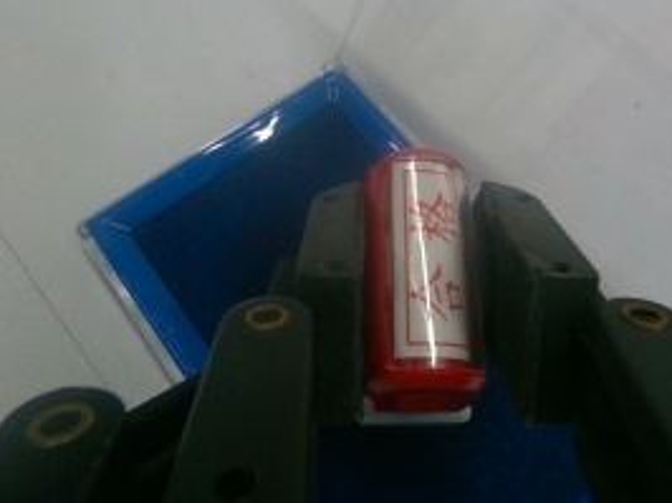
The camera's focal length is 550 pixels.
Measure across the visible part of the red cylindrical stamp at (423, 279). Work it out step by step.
Actual size ≈ 4.3 cm
Edge pixels: (422, 150), (426, 410)
Apparent size = √((426 − 422)² + (410 − 150)²) = 260 px
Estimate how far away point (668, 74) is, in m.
0.193
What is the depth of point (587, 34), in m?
0.198
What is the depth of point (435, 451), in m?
0.123
